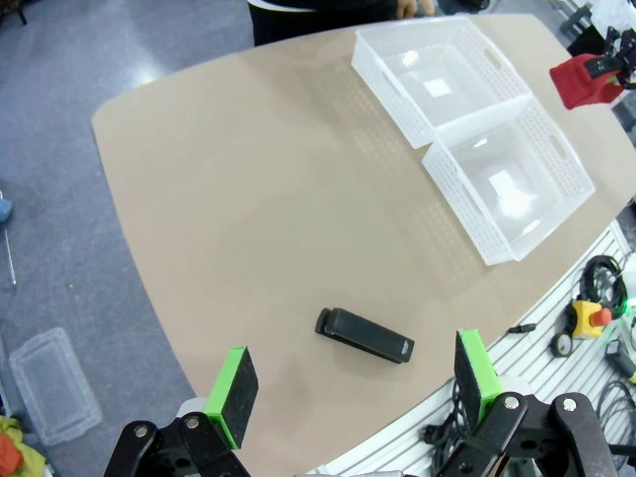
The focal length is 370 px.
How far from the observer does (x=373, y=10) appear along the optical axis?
0.729 meters

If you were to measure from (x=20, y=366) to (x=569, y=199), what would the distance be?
1833 mm

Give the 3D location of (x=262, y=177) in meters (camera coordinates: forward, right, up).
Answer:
(0.495, -0.076, 0.084)

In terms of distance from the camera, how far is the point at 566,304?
0.695 metres

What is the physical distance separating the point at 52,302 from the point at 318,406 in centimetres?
132.7

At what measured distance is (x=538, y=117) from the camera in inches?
23.01

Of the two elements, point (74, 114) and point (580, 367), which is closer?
point (580, 367)

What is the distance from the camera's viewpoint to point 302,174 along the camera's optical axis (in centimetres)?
50.8

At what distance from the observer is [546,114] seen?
0.568 metres

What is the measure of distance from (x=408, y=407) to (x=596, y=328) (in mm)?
520

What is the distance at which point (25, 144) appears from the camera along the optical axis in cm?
136.8

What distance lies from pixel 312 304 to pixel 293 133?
25.0 centimetres

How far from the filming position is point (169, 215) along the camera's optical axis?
1.487 ft

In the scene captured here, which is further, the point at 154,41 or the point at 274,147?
the point at 154,41

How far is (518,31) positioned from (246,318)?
96.9 centimetres

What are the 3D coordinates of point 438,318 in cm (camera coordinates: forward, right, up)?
(48.1, 16.6, -10.9)

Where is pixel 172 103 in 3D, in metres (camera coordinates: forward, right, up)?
(0.504, -0.220, 0.206)

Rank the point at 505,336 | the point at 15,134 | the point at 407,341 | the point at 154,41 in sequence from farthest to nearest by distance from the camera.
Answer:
the point at 154,41, the point at 15,134, the point at 505,336, the point at 407,341

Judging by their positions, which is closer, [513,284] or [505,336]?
[513,284]

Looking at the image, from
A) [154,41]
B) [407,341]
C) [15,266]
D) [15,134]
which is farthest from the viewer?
[154,41]

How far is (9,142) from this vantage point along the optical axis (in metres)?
1.351

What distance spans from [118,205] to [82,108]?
1.486 metres

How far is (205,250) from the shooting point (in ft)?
1.474
